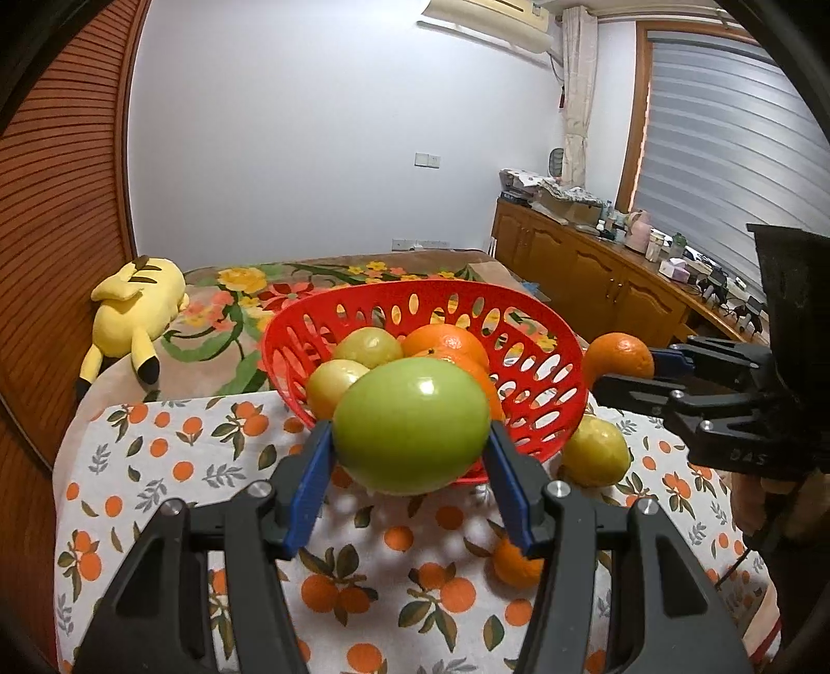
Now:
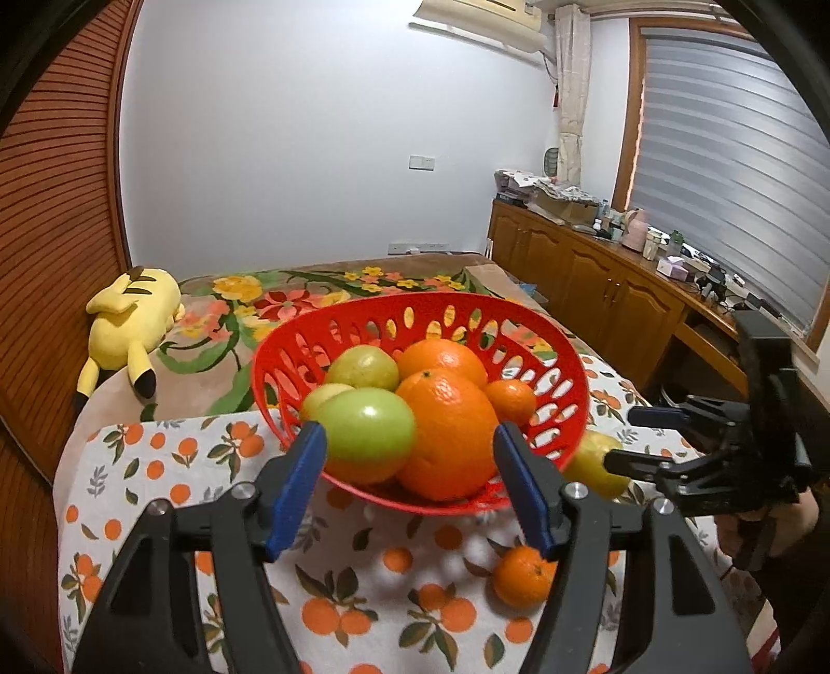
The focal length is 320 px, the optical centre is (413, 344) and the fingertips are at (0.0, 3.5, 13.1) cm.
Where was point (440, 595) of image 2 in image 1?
[440, 574]
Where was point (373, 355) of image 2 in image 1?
[379, 336]
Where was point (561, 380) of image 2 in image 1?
[562, 365]
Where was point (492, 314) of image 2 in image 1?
[494, 303]
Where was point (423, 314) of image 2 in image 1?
[427, 301]
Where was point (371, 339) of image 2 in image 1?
[377, 323]
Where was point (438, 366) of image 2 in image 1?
[441, 347]
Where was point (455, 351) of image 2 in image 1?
[458, 335]
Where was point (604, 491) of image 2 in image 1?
[602, 476]
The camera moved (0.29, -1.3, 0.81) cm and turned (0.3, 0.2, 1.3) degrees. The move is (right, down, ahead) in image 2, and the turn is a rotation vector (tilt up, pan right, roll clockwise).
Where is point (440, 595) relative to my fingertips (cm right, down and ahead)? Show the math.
Same point in image 1: (440, 574)
Lens distortion: too large to triangulate
Depth ≈ 16.6 cm
Right of the camera ≈ 1.8 cm
Down from the camera ≈ 17.0 cm
Offset = (right, down, depth) − fingertips = (1.8, 17.0, 16.6) − (0.0, 3.5, 13.1) = (1.8, 13.5, 3.5) cm
Would closing now pinch that exact spot? no
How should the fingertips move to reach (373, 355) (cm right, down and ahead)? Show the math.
Same point in image 1: (379, 336)
Lens distortion: small
With the camera's turn undone = (379, 336) rotated by (-0.3, -0.2, -1.3) degrees = (378, 338)
Shift in y = 338 − 355 = -17 px
Pixels from centre = 338 − 344 = -6 px
Depth = (focal length × move down − pixels from centre × move ahead) ÷ shift = (320 × (-1.3) − (-6) × 0.81) ÷ (-17) = (-416 − (-4.86)) ÷ (-17) = -411.14 ÷ (-17) = 24.2 cm
Right of the camera = (x − centre x) × depth ÷ focal length = (373 − 413) × 24.2 ÷ 320 = -3.0 cm
Down from the camera = (y − centre y) × depth ÷ focal length = (355 − 344) × 24.2 ÷ 320 = 0.8 cm
Offset = (right, down, depth) − fingertips = (-3.0, 0.8, 24.2) − (0.0, 3.5, 13.1) = (-3.0, -2.7, 11.1) cm
Would closing now pinch that exact spot? no
